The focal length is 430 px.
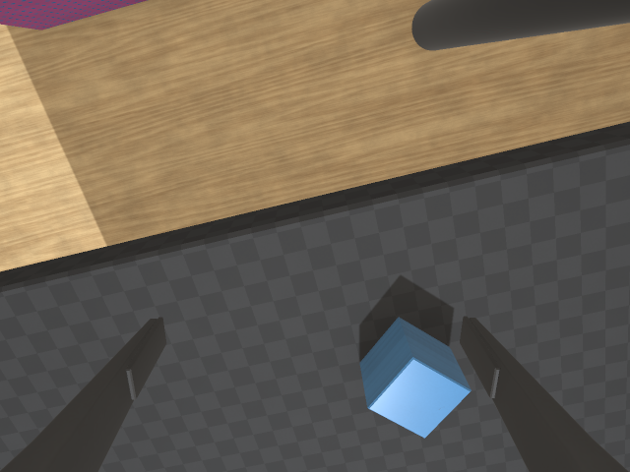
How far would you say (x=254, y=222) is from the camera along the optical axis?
0.202 metres

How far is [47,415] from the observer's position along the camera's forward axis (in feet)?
0.758

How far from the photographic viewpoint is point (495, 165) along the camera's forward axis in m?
0.193

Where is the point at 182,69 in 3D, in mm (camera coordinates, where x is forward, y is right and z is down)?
(874, -269, -339)

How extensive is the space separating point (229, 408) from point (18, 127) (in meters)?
0.952

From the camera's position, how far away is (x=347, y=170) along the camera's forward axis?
3.130ft

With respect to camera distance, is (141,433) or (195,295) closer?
(195,295)

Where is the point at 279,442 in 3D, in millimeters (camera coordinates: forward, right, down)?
(240, -20, 115)

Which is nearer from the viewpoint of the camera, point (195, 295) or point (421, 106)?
point (195, 295)

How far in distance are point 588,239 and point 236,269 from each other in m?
0.163

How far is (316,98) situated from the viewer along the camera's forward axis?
898 millimetres

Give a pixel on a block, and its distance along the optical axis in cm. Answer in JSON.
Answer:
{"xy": [412, 379], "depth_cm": 18.5}

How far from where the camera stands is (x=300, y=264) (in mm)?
201

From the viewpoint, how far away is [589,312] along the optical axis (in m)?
0.212

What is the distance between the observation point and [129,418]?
0.233m

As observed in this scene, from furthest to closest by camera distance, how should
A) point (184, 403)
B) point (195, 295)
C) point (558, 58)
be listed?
1. point (558, 58)
2. point (184, 403)
3. point (195, 295)

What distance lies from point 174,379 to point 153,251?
72 mm

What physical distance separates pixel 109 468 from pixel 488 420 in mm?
215
